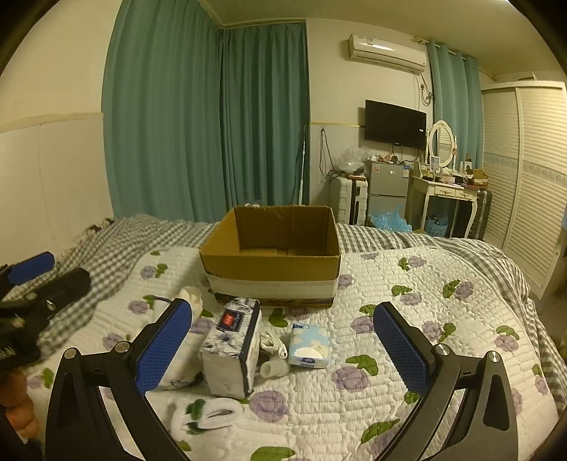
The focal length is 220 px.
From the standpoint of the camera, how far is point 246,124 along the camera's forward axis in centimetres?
210.7

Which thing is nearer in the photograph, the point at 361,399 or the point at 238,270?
the point at 361,399

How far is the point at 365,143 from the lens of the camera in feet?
6.635

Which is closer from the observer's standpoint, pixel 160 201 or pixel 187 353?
pixel 187 353

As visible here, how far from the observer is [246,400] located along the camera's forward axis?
0.221m

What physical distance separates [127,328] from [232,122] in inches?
90.97

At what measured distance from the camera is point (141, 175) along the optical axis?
98.5cm

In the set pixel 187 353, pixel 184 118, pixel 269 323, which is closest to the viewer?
pixel 187 353

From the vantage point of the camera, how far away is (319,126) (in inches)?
80.80

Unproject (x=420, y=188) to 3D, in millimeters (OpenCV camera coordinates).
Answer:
(1382, -515, 1854)

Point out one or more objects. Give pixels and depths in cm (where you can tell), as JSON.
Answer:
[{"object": "small white sock", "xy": [271, 342], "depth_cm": 28.4}, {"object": "rolled white-green sock", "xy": [207, 415], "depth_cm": 18.3}, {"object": "small blue tissue pack", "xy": [309, 345], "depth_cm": 29.0}, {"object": "floral tissue pack", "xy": [232, 346], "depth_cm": 21.3}, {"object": "open brown cardboard box", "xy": [273, 255]}, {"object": "dressing table", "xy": [446, 191], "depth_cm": 168.8}]

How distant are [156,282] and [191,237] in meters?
0.209

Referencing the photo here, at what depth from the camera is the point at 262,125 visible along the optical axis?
211.7 centimetres

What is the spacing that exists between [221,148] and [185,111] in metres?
0.794

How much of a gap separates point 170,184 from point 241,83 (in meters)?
1.524

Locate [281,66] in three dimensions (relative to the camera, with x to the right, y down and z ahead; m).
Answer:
(-0.014, -1.891, 1.853)

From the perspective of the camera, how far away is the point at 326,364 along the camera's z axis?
27.0cm

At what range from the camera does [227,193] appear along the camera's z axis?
7.666 ft
